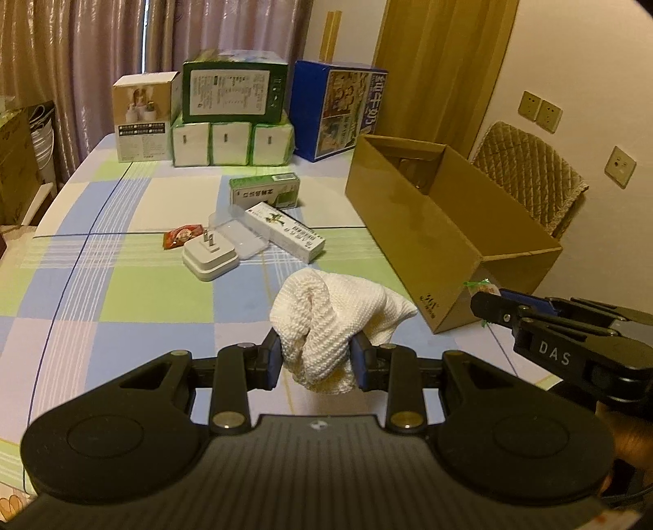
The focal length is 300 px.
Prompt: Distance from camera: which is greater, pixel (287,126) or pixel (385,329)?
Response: Pixel (287,126).

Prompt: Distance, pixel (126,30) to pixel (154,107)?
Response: ~1.091 m.

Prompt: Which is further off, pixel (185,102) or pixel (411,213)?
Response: Pixel (185,102).

